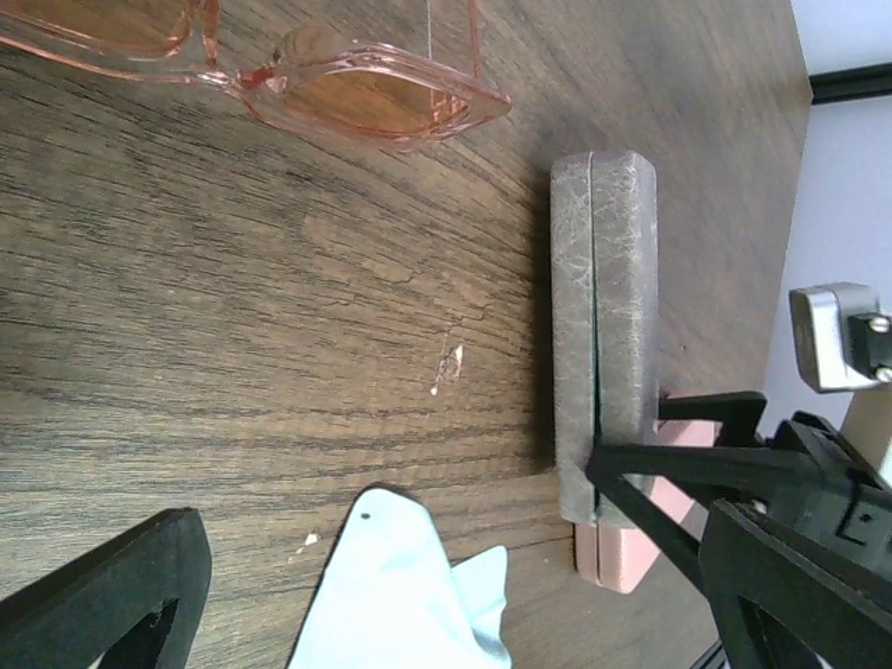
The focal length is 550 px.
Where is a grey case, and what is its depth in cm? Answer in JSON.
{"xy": [605, 314], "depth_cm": 22.2}
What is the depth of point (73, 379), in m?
0.116
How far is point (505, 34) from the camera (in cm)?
21.4
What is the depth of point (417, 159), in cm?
18.6
